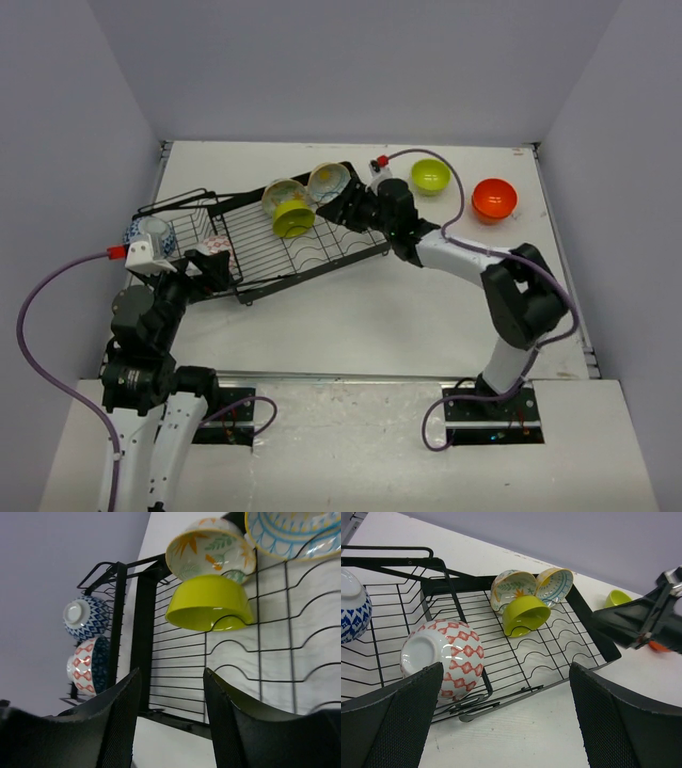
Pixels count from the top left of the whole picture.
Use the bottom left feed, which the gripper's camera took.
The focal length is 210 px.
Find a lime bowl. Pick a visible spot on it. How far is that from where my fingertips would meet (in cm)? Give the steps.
Where the fingertips would meet: pixel (172, 668), depth ≈ 14.9 cm
Lime bowl: pixel (210, 602), depth ≈ 22.1 cm
Forward = object depth − fingertip depth = 22.1 − 14.9 = 7.2 cm
Right of the fingertips ≈ 3.9 cm
Down from the fingertips ≈ -6.1 cm
Distance = √(forward² + right² + down²) = √(7.2² + 3.9² + (-6.1)²) = 10.2 cm
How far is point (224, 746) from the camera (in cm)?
9.2
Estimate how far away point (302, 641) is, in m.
0.23
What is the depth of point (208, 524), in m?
0.24
